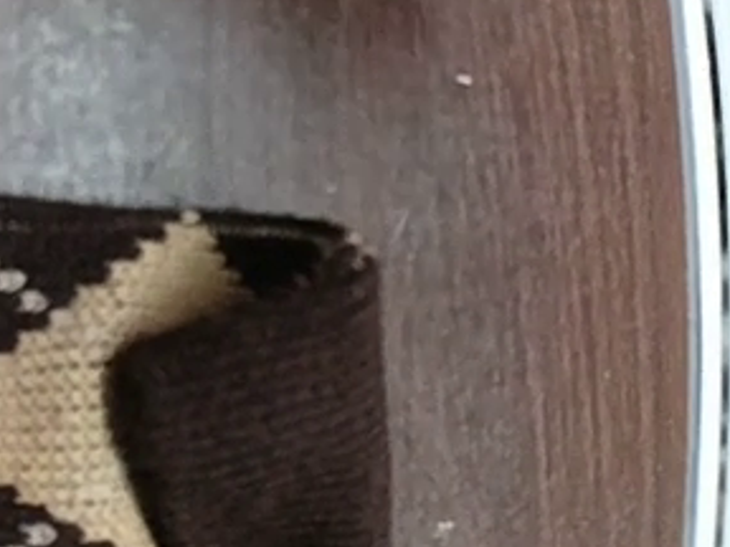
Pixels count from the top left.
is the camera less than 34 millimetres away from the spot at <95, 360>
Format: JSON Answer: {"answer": false}
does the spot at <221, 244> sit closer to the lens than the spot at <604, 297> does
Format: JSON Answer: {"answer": true}
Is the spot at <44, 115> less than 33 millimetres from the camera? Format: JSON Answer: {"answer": false}
